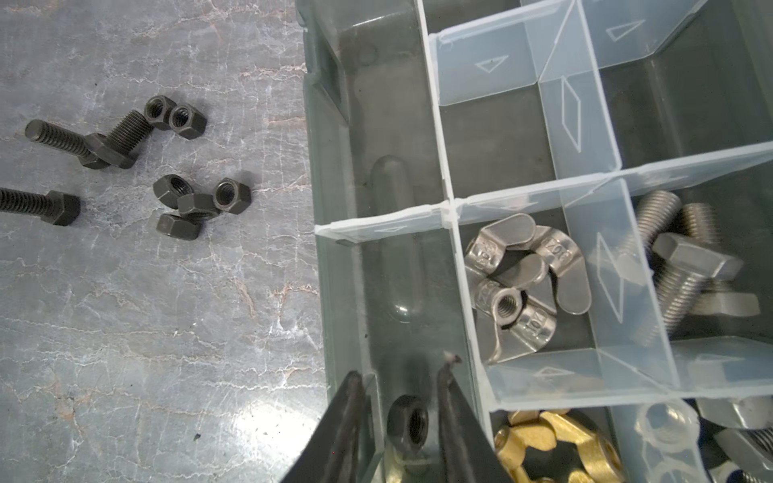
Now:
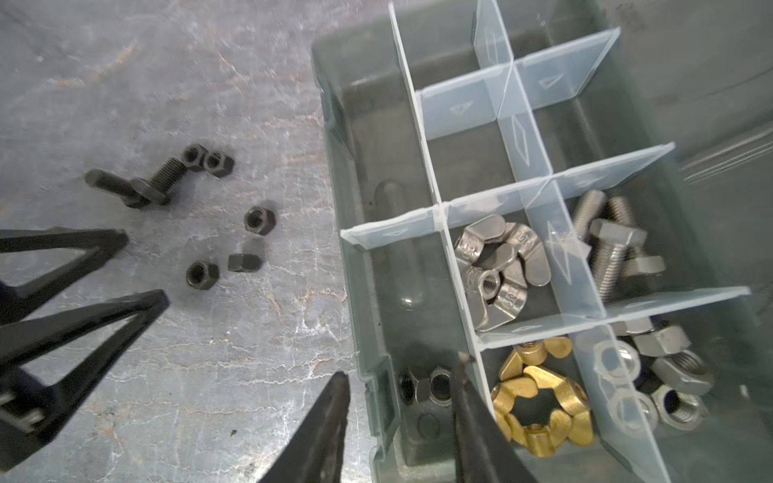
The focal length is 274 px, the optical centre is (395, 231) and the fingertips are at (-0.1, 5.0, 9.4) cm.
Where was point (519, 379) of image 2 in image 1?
[533, 426]
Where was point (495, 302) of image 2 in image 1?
[512, 328]
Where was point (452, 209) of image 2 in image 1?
[467, 207]
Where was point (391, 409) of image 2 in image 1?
[373, 436]
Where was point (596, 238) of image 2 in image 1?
[662, 259]
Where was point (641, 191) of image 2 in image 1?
[733, 197]
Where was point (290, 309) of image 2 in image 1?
[264, 305]
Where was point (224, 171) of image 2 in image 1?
[192, 131]
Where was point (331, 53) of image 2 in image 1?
out of view
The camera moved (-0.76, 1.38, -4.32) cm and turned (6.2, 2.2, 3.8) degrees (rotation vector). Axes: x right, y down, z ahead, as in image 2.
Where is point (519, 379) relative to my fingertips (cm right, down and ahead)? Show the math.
Same point in image 1: (533, 426)
Lens distortion: small
Corrected for the turn = (533, 426) rotated by (-6.2, -2.2, -3.8) degrees = (546, 460)
Parallax in y = 460 - 379 = 81 px
Pixels from centre = 460 - 231 = 229 px
Depth = (focal length * move down - pixels from centre * move ahead) / parallax = (274 * 1.38 - 229 * (-4.32)) / 81 = (378.12 - (-989.28)) / 81 = 1367.4 / 81 = 16.9 cm
Right of the camera ≈ 7.6 cm
Down from the camera ≈ 8.6 cm
From the fingertips = (right, down, depth) - fingertips = (7.6, 8.6, 16.9) - (-0.1, 5.0, 9.4) = (7.7, 3.6, 7.5) cm
Would closing now pinch that exact spot? no
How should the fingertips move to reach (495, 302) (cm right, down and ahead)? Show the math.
Same point in image 1: (512, 328)
Lens distortion: small
Corrected for the turn = (512, 328) rotated by (-6.2, -2.2, -3.8) degrees = (512, 353)
Parallax in y = 353 - 302 = 51 px
Pixels from centre = 353 - 231 = 122 px
Depth = (focal length * move down - pixels from centre * move ahead) / parallax = (274 * 1.38 - 122 * (-4.32)) / 51 = (378.12 - (-527.04)) / 51 = 905.16 / 51 = 17.7 cm
Right of the camera ≈ 6.4 cm
Down from the camera ≈ 4.3 cm
From the fingertips = (right, down, depth) - fingertips = (6.4, 4.3, 17.7) - (-0.1, 5.0, 9.4) = (6.5, -0.7, 8.3) cm
Would closing now pinch that exact spot? no
